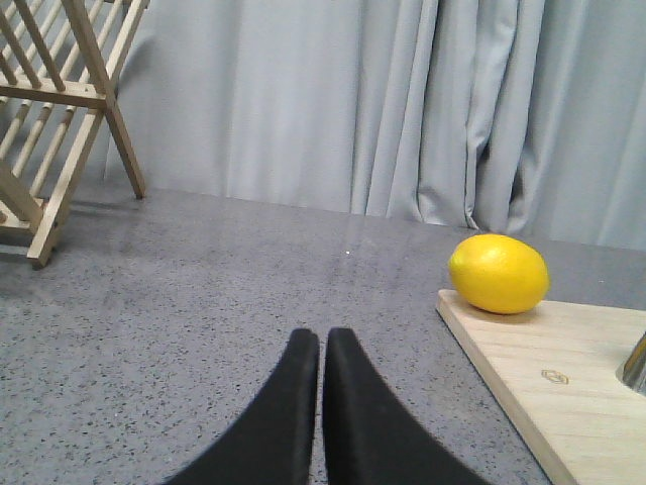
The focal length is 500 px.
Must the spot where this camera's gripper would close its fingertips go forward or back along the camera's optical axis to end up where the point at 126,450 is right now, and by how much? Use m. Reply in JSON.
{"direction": "forward", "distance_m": 0.127}

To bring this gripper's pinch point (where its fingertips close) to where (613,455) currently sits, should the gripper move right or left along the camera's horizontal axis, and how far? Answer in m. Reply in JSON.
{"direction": "right", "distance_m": 0.151}

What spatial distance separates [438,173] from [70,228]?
1.675 feet

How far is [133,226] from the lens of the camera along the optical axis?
22.28 inches

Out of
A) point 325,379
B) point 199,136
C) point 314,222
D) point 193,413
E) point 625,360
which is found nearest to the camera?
point 325,379

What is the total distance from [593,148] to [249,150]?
1.747 feet

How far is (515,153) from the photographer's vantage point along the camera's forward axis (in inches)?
29.48

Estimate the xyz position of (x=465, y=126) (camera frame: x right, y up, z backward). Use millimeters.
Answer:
(209, 140, -735)

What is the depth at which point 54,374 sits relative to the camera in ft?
0.957

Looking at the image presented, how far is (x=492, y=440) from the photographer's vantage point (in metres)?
0.289

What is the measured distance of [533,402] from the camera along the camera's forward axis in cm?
30.0

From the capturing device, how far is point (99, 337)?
1.100 ft

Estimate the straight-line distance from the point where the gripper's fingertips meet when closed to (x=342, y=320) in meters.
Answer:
0.298

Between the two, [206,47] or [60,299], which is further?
[206,47]

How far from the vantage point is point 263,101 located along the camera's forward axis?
2.467 ft

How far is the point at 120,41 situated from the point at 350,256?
0.353m

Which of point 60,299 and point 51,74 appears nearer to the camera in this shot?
point 60,299

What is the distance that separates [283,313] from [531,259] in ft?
0.670

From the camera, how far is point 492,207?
0.783 metres

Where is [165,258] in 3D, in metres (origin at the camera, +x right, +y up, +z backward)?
(-0.155, -0.035, -0.489)

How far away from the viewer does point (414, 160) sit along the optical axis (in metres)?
0.760

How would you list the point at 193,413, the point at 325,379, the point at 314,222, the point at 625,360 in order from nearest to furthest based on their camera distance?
the point at 325,379 < the point at 193,413 < the point at 625,360 < the point at 314,222

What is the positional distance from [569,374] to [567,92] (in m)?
0.527

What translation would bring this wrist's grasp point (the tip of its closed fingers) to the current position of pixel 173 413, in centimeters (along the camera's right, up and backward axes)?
(-8.1, -7.1, -15.6)

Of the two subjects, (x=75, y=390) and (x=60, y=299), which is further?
(x=60, y=299)

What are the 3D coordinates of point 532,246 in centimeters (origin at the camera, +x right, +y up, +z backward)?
(31.0, -3.5, -74.4)

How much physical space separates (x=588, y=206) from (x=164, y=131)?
2.205 ft
